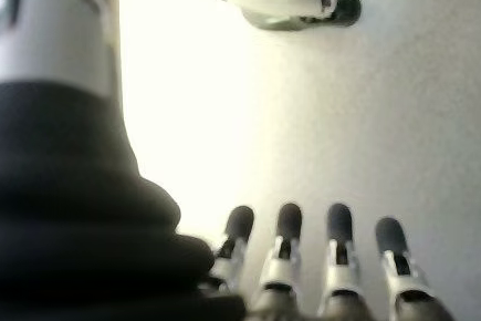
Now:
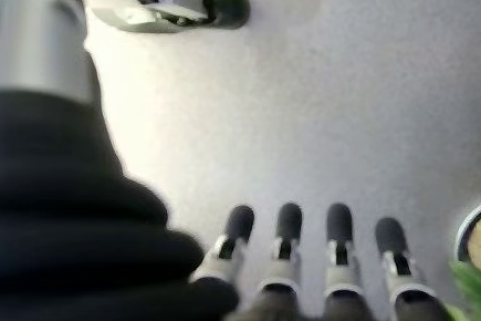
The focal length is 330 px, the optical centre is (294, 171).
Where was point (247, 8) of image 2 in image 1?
[359, 6]
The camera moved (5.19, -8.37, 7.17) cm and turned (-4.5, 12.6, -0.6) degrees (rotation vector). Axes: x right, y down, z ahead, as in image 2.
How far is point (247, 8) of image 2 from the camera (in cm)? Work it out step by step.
Same point in image 1: (359, 6)
Lens distortion: small
With the camera's turn undone = (359, 6) rotated by (4.5, -12.6, 0.6) degrees = (289, -24)
Disparity in x = 289 - 247 = 42 px
Pixels from centre = 289 - 294 = -5 px
Depth = (focal length * move right - pixels from centre * move ahead) / disparity = (330 * 5.19 - (-5) * 7.17) / 42 = (1712.7 - (-35.85)) / 42 = 1748.55 / 42 = 41.6 cm
